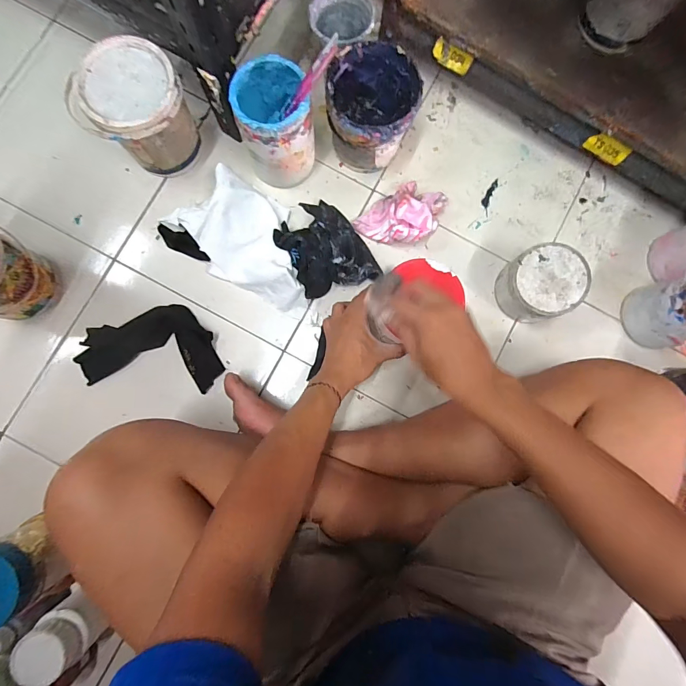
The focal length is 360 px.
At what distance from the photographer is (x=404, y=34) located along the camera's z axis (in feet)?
1.832

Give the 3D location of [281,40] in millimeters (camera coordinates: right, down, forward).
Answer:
(-105, -514, 610)

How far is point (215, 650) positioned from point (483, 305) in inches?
21.11

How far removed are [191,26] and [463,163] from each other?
1.401 feet

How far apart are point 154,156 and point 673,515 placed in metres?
0.706

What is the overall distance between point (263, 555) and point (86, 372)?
0.439 m

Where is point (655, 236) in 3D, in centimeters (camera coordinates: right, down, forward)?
(52.0, -17.8, 59.9)

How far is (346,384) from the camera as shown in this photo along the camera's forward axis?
1.460ft

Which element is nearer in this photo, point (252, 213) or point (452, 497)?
point (452, 497)

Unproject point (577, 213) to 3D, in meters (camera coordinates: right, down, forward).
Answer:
(0.395, -0.218, 0.606)

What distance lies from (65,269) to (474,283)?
2.138 ft

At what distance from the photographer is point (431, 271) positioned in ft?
1.404

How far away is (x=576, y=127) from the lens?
54.3 centimetres

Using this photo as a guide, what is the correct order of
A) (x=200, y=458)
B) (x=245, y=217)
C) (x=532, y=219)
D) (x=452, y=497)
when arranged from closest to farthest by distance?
(x=200, y=458)
(x=452, y=497)
(x=245, y=217)
(x=532, y=219)

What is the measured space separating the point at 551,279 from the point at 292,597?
19.80 inches

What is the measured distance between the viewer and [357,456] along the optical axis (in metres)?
0.474

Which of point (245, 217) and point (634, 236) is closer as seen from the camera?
point (245, 217)

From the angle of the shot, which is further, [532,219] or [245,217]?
[532,219]

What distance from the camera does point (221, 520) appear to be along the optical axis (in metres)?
0.281

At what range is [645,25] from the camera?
50.7 cm

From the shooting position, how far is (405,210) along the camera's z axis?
1.792 feet

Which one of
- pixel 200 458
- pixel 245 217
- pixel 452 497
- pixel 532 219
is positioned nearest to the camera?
pixel 200 458

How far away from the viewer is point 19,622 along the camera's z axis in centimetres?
44.3
